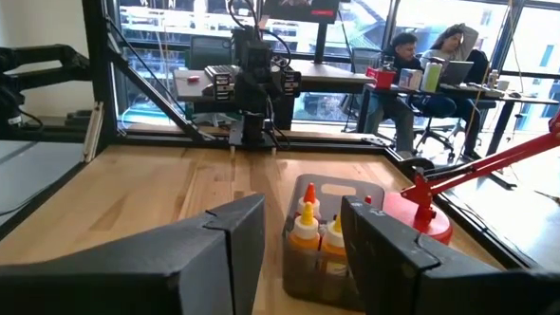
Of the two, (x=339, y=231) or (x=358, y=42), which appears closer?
(x=339, y=231)

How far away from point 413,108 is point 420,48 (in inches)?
29.64

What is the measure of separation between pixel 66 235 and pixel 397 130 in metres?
3.065

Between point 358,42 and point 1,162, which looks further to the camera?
point 358,42

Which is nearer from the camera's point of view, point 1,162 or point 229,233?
point 229,233

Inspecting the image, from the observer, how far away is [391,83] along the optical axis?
96.31 inches

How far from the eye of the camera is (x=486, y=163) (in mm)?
454

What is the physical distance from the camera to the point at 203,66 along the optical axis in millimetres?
3234

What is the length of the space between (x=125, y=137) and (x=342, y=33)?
10.087 feet

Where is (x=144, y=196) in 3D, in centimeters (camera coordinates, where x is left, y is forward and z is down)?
(24.4, 55.4, 7.1)

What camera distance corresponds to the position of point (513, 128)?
11.248 ft

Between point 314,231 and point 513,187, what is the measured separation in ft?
10.514

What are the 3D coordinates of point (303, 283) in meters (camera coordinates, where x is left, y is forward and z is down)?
(-0.027, 0.362, 0.147)

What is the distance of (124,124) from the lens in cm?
83.1

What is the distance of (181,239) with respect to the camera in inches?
2.42

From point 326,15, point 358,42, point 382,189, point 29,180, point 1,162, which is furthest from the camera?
point 358,42

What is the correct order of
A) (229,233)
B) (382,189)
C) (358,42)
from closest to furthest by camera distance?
(229,233)
(382,189)
(358,42)

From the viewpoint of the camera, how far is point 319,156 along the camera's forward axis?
2.686 feet

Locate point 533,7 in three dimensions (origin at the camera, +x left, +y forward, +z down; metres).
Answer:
(-2.844, 3.445, -1.687)

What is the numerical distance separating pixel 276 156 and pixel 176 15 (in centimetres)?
304.8

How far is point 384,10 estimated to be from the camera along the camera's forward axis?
3401 mm

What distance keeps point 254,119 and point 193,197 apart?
28.9 centimetres

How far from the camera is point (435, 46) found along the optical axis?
116.71 inches
